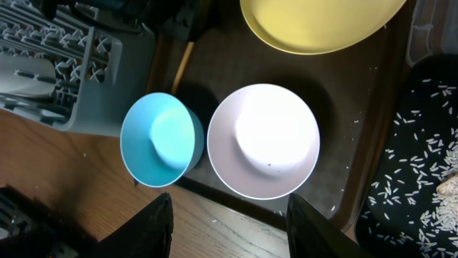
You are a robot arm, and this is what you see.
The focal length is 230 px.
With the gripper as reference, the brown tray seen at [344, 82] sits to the right.
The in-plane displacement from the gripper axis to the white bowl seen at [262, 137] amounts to 4.2 cm right and 5.6 cm down.
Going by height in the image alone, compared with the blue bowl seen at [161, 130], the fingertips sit lower.
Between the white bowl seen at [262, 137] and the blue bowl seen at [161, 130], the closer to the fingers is the white bowl.
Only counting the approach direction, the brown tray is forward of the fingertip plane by 18.2 cm.
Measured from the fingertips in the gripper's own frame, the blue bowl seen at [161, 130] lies 10.0 cm left, 7.5 cm down and 24.2 cm forward.
